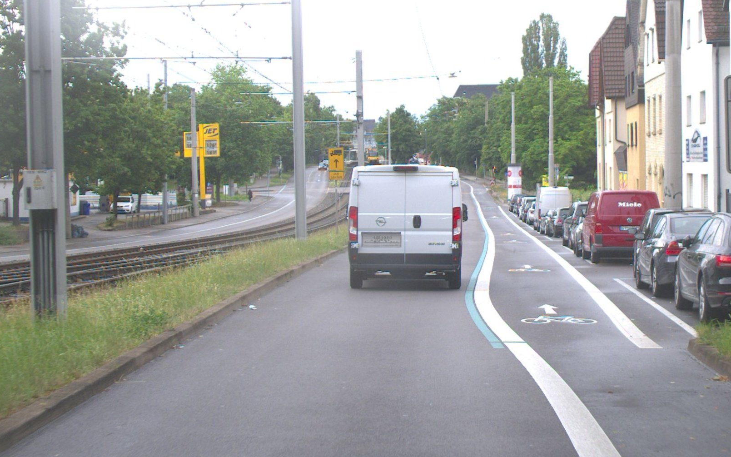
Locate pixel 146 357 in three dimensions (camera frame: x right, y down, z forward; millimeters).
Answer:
(-1979, 1154, 14061)

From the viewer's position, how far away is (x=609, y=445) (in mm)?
9971

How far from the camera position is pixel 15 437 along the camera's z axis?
9383 millimetres

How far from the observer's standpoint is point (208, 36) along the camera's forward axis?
45.9 metres

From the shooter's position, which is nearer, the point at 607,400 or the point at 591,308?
the point at 607,400

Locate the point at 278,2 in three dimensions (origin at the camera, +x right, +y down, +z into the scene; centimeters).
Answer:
(-254, -658, 4554)

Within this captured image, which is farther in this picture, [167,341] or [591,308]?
[591,308]

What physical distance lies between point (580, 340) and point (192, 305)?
5.13 meters

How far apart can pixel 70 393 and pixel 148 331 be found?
4258 millimetres

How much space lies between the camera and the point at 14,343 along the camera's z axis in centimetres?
1275

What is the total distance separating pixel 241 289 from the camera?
24.3 meters

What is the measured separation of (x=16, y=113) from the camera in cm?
7925

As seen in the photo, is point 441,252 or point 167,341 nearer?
point 167,341

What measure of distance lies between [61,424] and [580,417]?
3700 millimetres

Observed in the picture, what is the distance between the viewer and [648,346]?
17.2 metres

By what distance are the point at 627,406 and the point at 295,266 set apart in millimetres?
22100

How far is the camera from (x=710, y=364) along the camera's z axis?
50.9 feet

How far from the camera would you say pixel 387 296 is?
26181mm

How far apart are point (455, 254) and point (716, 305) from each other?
745cm

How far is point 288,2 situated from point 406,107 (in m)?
15.4

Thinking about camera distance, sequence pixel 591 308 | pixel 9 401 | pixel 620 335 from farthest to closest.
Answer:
pixel 591 308
pixel 620 335
pixel 9 401

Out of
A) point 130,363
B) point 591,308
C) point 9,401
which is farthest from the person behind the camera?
point 591,308

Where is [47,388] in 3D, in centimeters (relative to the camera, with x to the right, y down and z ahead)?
(-231, 115, 1130)
